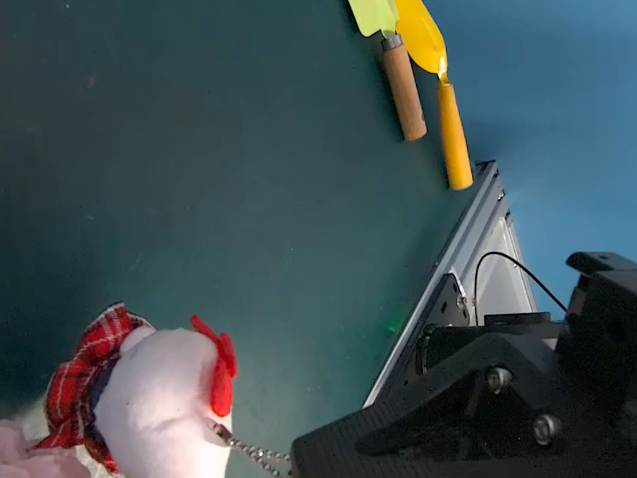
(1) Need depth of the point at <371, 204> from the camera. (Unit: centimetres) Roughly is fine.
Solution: Around 43 centimetres
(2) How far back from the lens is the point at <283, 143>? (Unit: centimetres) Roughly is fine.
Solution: Around 36 centimetres
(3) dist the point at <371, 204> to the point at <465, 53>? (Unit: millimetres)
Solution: Around 256 millimetres
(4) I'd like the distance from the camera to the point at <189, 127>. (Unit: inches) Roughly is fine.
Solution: Around 12 inches
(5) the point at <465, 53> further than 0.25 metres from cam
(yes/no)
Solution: Yes
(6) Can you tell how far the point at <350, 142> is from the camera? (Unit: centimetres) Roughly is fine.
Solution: Around 41 centimetres
